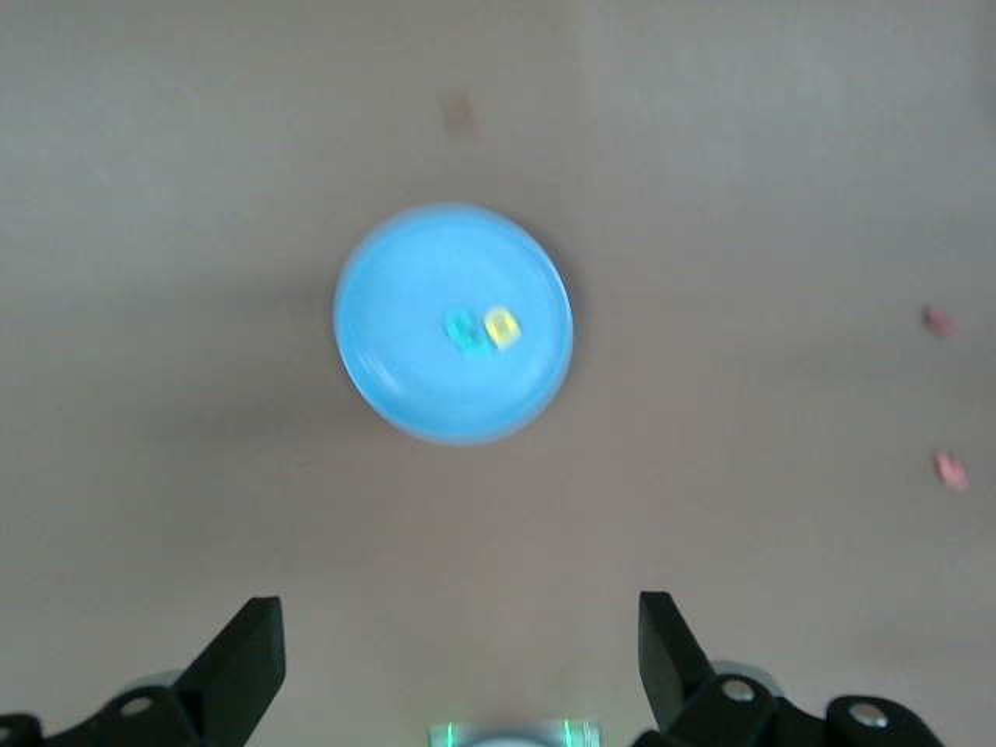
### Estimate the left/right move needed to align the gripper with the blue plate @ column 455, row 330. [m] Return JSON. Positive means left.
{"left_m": 0.031}

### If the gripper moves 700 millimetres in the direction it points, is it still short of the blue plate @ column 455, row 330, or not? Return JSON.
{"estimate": false}

